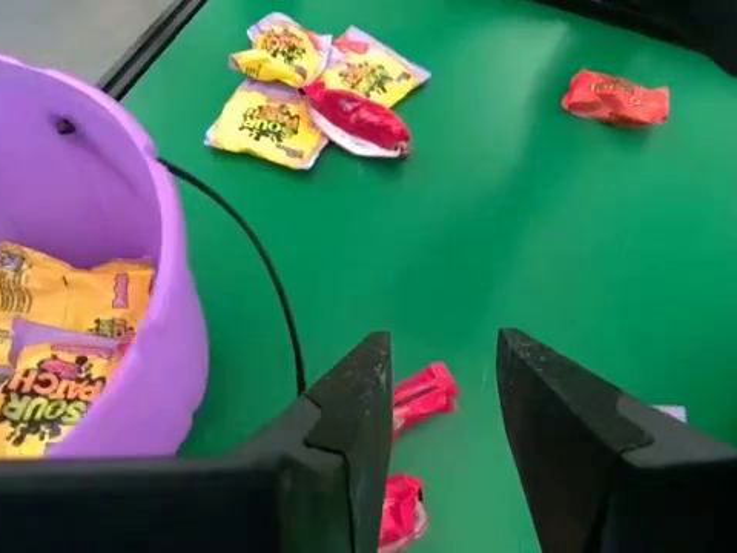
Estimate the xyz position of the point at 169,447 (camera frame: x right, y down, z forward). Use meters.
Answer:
(-0.087, 0.075, 0.223)

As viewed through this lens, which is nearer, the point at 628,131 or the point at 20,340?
the point at 20,340

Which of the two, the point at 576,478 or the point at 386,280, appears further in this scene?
the point at 386,280

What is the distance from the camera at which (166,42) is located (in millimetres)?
395

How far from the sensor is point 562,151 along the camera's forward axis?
373 millimetres

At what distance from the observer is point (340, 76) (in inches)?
14.85

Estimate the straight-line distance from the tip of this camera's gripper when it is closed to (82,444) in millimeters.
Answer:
96

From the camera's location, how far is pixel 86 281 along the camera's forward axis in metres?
0.263

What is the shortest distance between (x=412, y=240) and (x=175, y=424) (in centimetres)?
17.7

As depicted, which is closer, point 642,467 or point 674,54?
point 642,467

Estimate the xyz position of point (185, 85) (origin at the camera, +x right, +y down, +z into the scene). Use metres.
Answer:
(-0.134, -0.141, 0.372)

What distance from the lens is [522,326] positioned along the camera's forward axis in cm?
30.1

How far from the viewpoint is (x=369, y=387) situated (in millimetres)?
79

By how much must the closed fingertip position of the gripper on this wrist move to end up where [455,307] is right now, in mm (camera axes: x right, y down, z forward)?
(37, 1, 195)

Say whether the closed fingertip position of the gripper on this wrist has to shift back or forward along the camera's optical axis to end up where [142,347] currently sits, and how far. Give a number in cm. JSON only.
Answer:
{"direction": "forward", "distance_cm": 3.3}

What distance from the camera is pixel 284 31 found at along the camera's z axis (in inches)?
14.87

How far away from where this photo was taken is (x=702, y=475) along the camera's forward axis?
1.77 inches

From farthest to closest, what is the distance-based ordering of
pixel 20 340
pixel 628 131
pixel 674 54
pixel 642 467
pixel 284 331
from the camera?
pixel 674 54 → pixel 628 131 → pixel 284 331 → pixel 20 340 → pixel 642 467

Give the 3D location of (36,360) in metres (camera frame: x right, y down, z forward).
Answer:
(-0.147, 0.037, 0.227)

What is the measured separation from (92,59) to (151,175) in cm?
28.8

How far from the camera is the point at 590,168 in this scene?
36.6 centimetres

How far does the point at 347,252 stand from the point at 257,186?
77 mm

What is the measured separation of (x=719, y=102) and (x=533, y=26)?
6.89 inches

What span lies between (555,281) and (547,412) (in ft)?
0.846

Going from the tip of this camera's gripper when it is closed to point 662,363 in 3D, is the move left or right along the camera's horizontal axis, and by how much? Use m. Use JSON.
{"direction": "right", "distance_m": 0.164}

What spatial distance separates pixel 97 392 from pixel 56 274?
74 millimetres

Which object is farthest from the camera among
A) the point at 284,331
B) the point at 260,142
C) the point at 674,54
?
the point at 674,54
